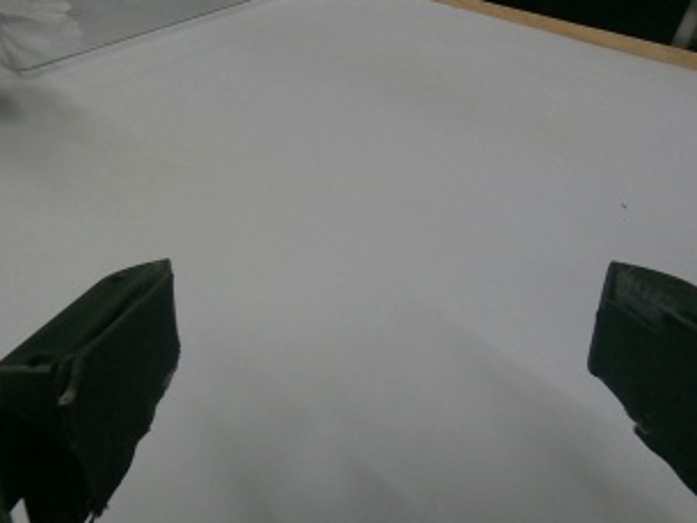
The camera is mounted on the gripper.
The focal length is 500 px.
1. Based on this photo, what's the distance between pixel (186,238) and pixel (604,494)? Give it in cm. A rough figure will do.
18
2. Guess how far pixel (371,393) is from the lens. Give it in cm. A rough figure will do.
16
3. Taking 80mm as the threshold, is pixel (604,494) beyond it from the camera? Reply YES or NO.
YES
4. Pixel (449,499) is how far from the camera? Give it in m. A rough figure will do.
0.14
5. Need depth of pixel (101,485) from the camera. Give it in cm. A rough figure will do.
7
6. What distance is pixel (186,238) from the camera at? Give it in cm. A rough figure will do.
21
